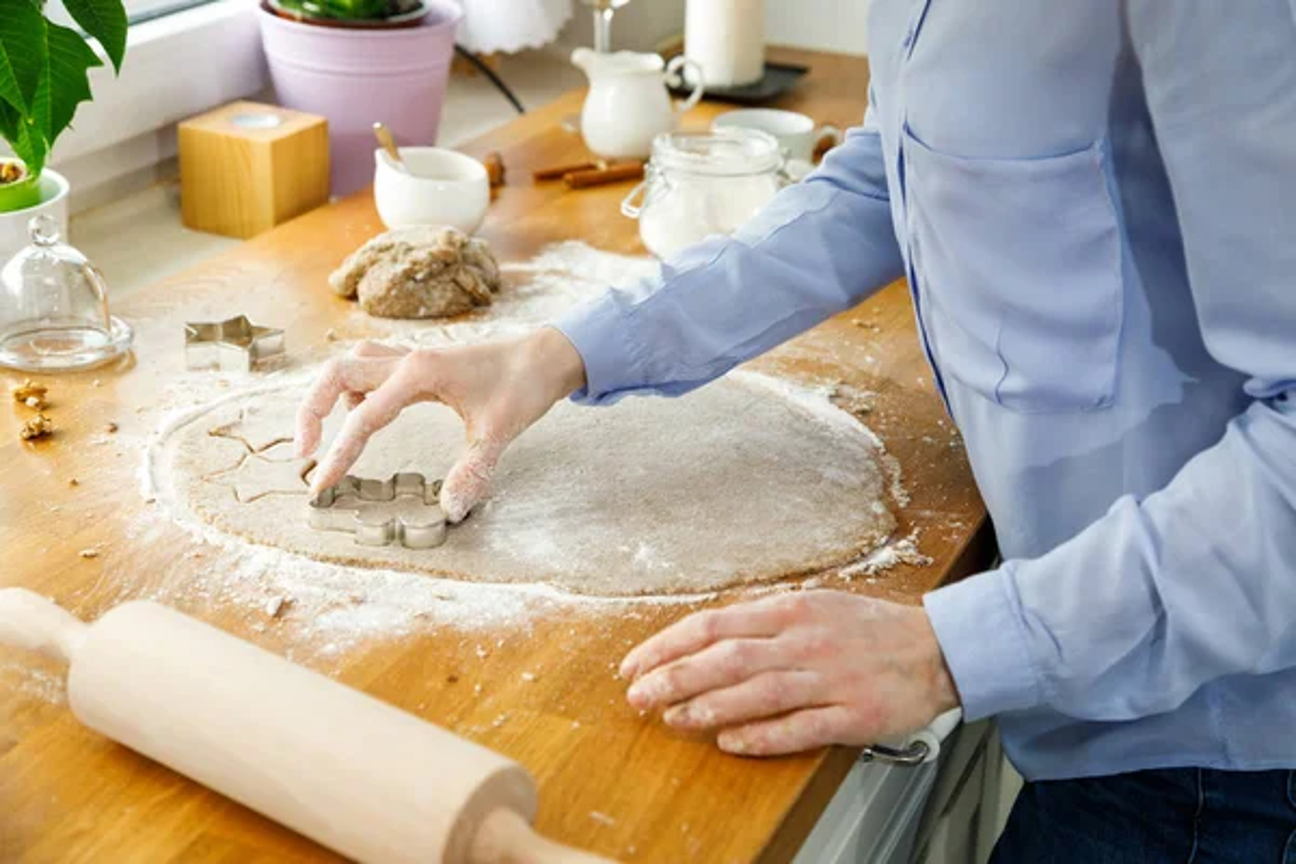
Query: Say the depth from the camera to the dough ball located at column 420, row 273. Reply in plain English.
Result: The depth of the dough ball located at column 420, row 273 is 1.70 m.
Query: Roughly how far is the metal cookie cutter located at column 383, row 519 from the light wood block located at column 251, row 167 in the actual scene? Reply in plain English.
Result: Measured in 3D, the distance from the metal cookie cutter located at column 383, row 519 to the light wood block located at column 251, row 167 is 0.57 m.
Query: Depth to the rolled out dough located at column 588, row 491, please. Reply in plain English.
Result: The rolled out dough located at column 588, row 491 sits 1.48 m from the camera.
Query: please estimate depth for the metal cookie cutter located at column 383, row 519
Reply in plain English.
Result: The camera is separated from the metal cookie cutter located at column 383, row 519 by 1.43 m.
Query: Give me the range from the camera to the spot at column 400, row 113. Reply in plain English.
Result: In this image, the depth of the spot at column 400, row 113 is roughly 2.03 m.
